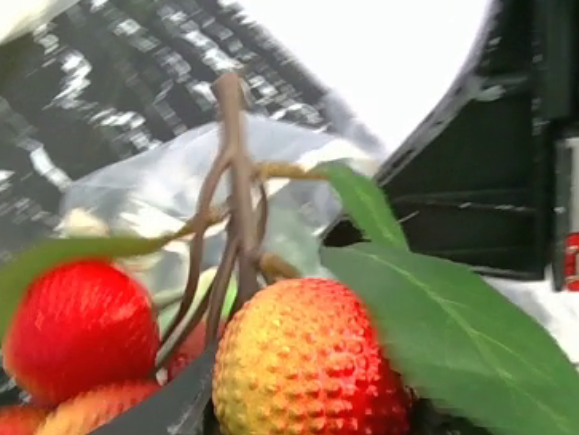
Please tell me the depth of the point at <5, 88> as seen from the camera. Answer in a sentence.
The picture puts the point at <5, 88> at a depth of 53.6 centimeters.
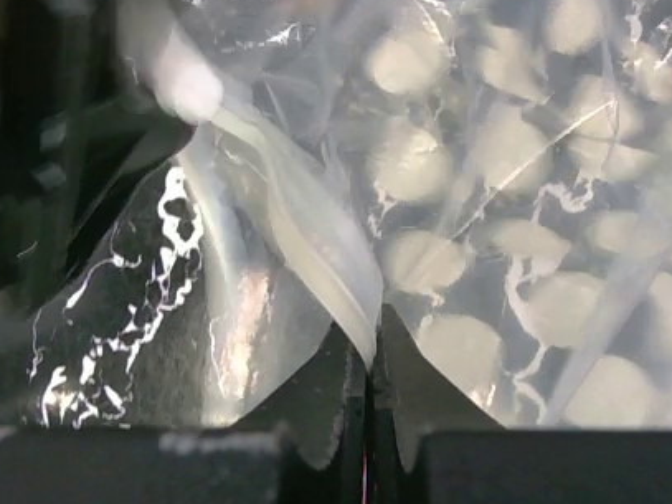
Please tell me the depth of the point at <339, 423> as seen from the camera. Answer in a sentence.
The picture puts the point at <339, 423> at a depth of 8.1 centimeters.
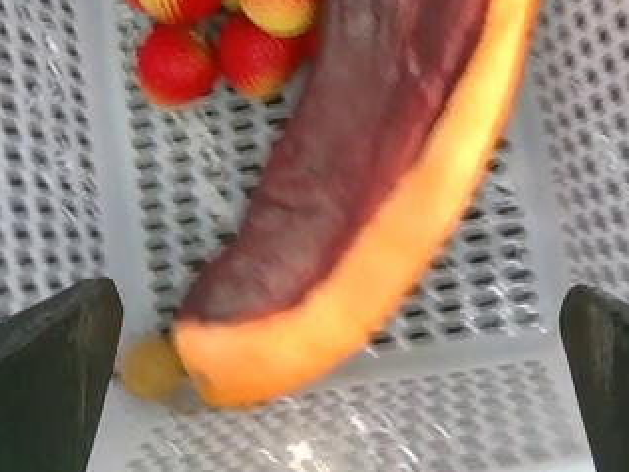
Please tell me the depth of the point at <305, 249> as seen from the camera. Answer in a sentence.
The picture puts the point at <305, 249> at a depth of 31.4 centimeters.
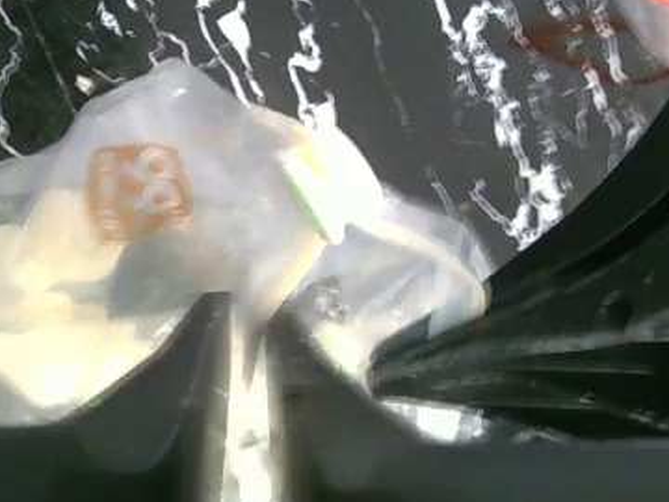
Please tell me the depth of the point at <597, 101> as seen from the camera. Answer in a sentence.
The picture puts the point at <597, 101> at a depth of 52.1 centimeters.
